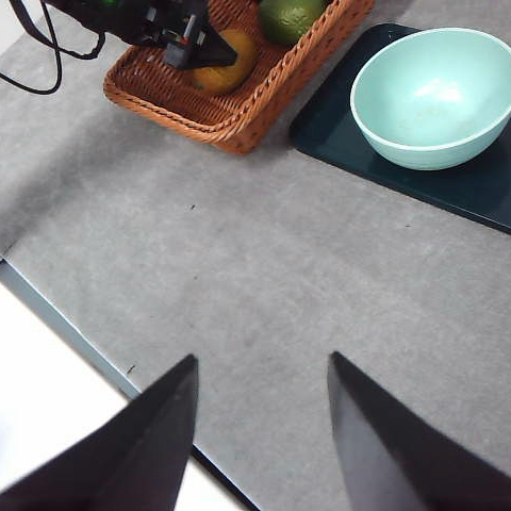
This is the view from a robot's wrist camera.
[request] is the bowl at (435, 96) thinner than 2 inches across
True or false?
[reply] False
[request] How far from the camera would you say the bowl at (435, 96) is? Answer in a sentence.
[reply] The distance between the lens and the bowl at (435, 96) is 16.0 inches.
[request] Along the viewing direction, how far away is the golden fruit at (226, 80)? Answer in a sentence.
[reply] The golden fruit at (226, 80) appears at a camera distance of 18.4 inches.
